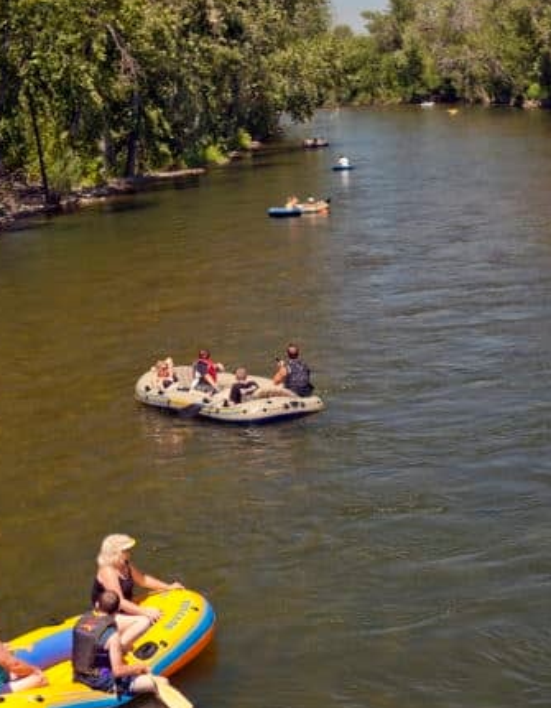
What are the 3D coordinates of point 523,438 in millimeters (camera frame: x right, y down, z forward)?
(4446, 1517, 21285)

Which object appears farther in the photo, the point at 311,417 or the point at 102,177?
the point at 102,177

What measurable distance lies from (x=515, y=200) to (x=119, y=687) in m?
42.1

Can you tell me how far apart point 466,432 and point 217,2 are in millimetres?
55066

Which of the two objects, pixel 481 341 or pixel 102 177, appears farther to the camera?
pixel 102 177

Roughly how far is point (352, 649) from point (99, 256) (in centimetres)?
3178

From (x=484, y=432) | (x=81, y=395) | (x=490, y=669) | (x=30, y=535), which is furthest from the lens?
(x=81, y=395)

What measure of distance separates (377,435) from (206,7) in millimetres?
55202

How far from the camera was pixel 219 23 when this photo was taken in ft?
240

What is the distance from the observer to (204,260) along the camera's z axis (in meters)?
42.3

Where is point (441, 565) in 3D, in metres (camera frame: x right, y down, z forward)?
(2.29, 2.92, 16.38)

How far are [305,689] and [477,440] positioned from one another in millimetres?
8681

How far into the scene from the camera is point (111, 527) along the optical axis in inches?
728

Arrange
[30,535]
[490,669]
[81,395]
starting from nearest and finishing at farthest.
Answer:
[490,669]
[30,535]
[81,395]

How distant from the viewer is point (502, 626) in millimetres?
14700

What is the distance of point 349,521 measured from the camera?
1812 centimetres

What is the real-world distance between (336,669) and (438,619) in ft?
5.54

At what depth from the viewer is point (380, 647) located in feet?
47.1

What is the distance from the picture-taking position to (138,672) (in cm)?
1331

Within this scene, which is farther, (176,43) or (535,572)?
(176,43)

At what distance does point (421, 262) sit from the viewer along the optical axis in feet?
128

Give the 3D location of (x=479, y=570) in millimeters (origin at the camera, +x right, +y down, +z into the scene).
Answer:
(2785, 2955, 16205)

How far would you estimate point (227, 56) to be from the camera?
73.1m
